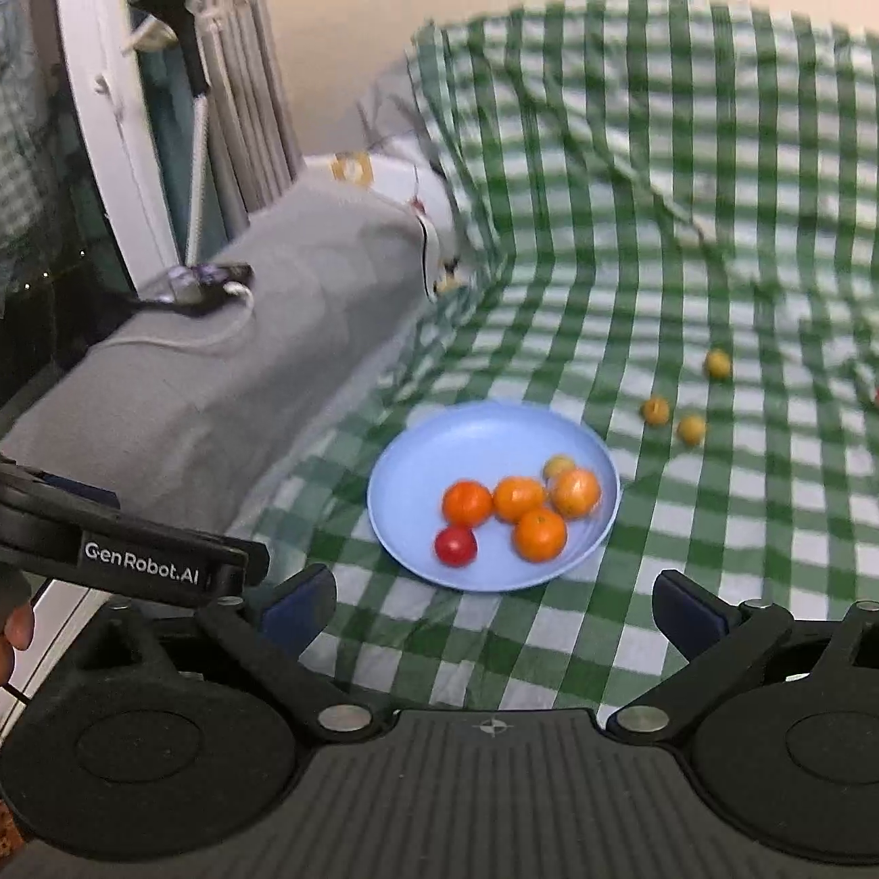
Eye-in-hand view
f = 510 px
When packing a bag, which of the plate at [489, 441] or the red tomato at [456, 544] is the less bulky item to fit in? the red tomato
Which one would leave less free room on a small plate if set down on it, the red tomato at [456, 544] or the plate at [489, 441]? the plate
